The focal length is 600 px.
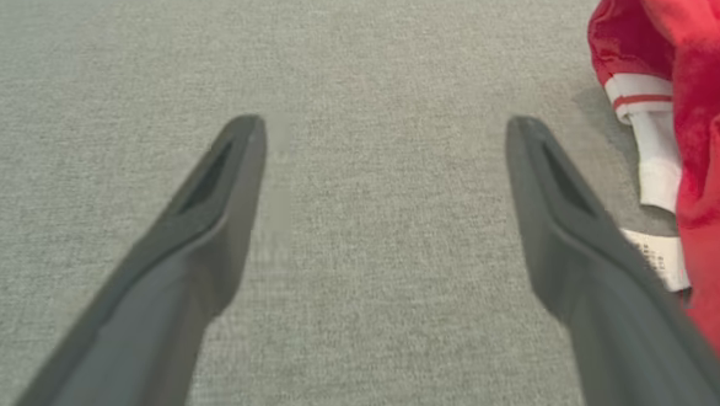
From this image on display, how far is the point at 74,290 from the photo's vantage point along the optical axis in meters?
0.204

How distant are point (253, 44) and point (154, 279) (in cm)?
24.3

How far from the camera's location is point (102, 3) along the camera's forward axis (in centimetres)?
33.8

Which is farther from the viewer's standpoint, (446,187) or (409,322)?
(446,187)

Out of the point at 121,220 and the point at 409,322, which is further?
the point at 121,220

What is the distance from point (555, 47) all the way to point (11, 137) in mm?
259

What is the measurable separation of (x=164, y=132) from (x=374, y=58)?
10.6 cm

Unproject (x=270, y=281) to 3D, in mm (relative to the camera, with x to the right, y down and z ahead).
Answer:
(-29, 25, 207)

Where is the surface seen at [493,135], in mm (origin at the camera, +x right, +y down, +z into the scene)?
(57, -28, 252)

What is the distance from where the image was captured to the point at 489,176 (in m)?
0.236

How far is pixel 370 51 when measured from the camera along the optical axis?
29.7 centimetres

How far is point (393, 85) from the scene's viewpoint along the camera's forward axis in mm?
275

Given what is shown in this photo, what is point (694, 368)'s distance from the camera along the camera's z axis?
0.068m

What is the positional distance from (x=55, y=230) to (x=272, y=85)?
0.359 ft

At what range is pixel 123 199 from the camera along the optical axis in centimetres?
22.9

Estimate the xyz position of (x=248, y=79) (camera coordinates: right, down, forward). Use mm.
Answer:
(-53, -59, 280)

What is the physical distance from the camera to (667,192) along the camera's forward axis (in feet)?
0.741

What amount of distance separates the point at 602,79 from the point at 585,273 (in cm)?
19.6

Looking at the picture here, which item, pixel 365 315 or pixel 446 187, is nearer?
pixel 365 315

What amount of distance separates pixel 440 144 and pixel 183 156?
10.5cm

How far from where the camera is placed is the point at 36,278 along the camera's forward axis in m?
0.207
